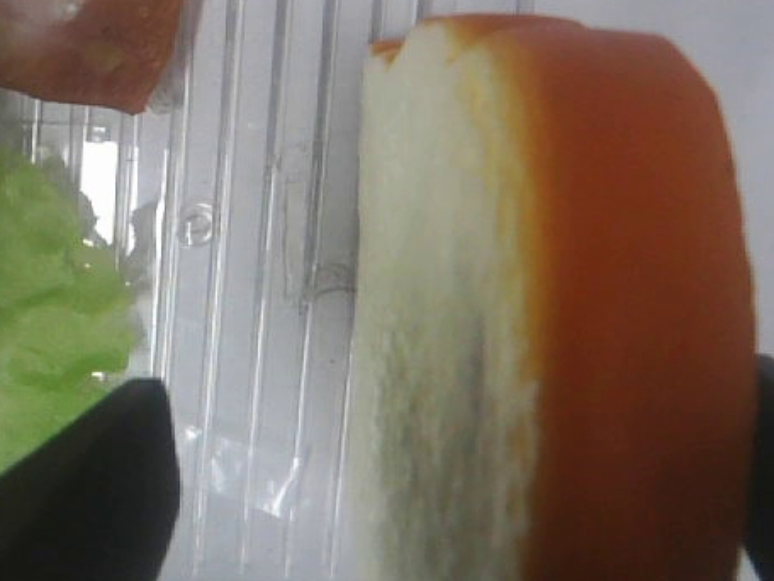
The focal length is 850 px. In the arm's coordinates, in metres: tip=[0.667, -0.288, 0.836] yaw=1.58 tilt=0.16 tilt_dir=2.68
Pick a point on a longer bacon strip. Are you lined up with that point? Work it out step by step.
Longer bacon strip: at (51, 2)
Going straight down, the gripper lands at: (440, 426)
Error right in the picture: about -0.078 m
Error up in the picture: about 0.058 m
Picture right, in the arm's axes = (cos(yaw), sin(yaw)) = (cos(1.58), sin(1.58)) = (-0.009, 1.000)
Picture up, in the arm's axes = (-sin(yaw), cos(yaw)) = (-1.000, -0.009)
Move = error right * picture right + error up * picture up = -0.078 * (-0.009, 1.000) + 0.058 * (-1.000, -0.009) = (-0.057, -0.079) m
Target = tip + move = (0.667, -0.288) + (-0.057, -0.079) = (0.610, -0.367) m
Distance to move = sqrt((-0.057)^2 + (-0.079)^2) = 0.097 m
Lined up (within 0.02 m)? 0.097 >= 0.02, so no
